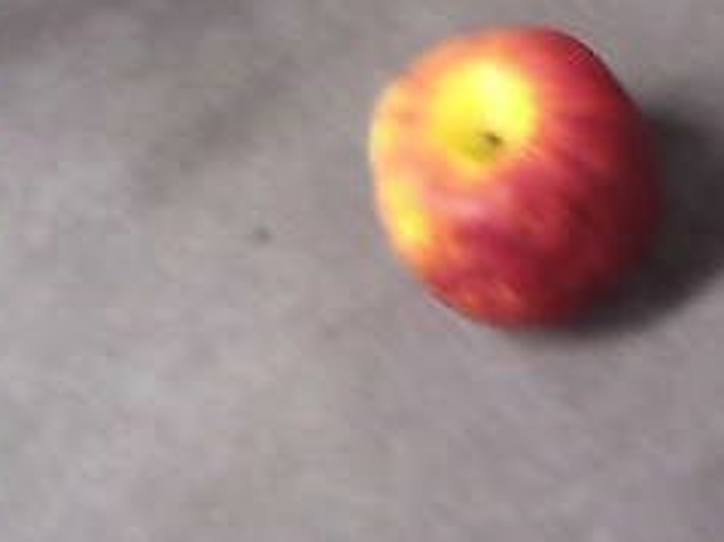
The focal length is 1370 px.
**Question:** With fingers that open to 1 in, is the apple @ column 512, row 178 too wide for the gripper to close around it?
**Answer:** Yes.

**Question:** Say right or left: which way should the apple @ column 512, row 178 move to be centred horizontally in this photo?
**Answer:** Left.

